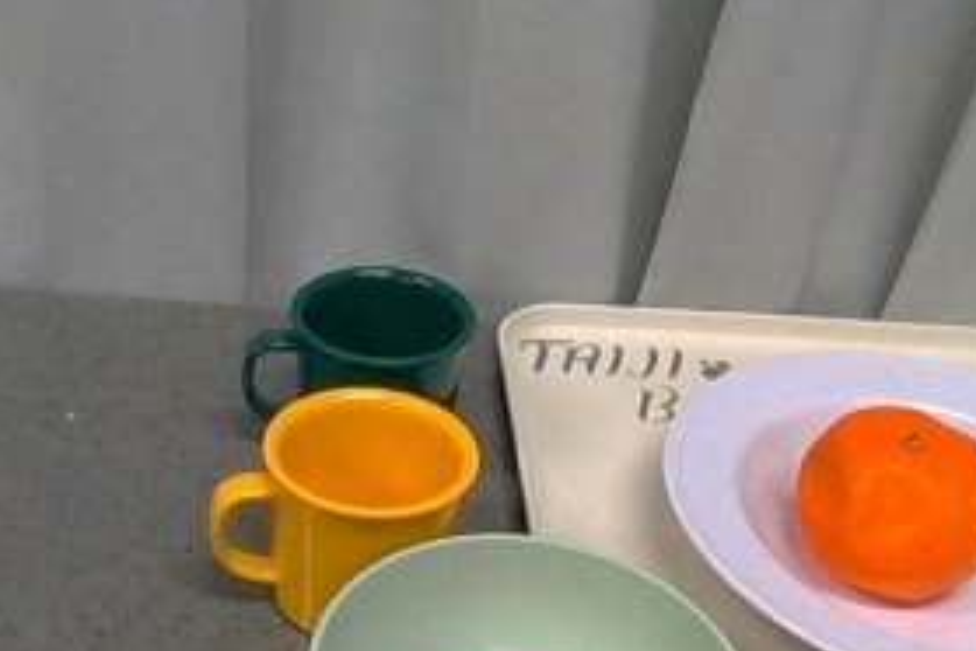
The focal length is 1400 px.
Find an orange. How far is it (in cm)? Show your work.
Pixel: (897, 484)
Edges: (897, 407), (897, 600)
Apparent size = 600 - 407 = 193 px
Real size ≈ 7.4 cm
Distance from the camera = focal length · real size / apparent size = 1400 · 7.4 / 193 = 53.7 cm
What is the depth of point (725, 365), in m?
0.69
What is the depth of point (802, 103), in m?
0.64
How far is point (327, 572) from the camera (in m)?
0.49
